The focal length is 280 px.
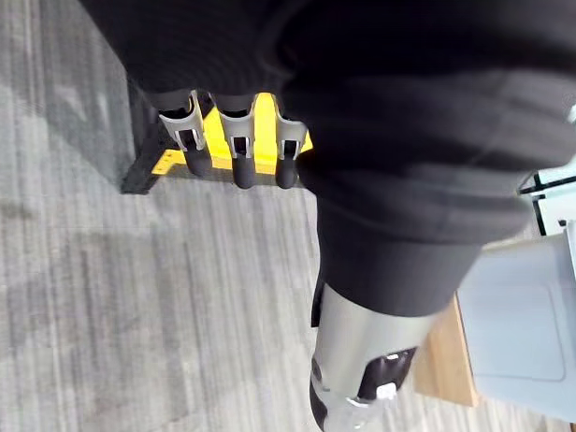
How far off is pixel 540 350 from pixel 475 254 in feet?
3.199

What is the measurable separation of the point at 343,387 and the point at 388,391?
0.061 ft

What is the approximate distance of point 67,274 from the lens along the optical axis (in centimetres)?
46.8

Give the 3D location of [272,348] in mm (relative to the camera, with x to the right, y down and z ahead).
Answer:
(-36, 302, 636)

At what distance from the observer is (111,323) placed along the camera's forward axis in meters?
0.491

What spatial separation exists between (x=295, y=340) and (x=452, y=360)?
613mm

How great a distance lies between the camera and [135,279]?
518mm

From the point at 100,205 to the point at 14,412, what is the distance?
326 mm

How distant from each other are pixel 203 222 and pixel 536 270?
0.877 metres

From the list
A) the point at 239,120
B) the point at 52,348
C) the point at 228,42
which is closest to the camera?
the point at 228,42

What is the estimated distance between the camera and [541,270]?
2.380 feet

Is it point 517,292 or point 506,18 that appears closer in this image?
point 506,18

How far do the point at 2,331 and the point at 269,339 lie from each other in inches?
17.58

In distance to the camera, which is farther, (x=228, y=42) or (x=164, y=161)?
(x=164, y=161)

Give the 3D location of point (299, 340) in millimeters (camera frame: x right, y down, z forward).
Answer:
(28, 305, 680)

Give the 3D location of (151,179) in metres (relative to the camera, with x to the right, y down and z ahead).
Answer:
(-0.254, -0.068, 0.540)

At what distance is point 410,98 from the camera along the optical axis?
0.053 m

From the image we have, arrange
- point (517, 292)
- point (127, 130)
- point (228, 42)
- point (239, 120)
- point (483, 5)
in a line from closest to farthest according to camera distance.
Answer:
point (483, 5)
point (228, 42)
point (239, 120)
point (127, 130)
point (517, 292)

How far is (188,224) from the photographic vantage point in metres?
0.583

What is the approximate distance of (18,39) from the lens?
1.574 ft

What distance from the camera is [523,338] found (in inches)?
30.11

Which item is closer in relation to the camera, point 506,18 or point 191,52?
point 506,18

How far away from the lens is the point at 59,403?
43.5 centimetres
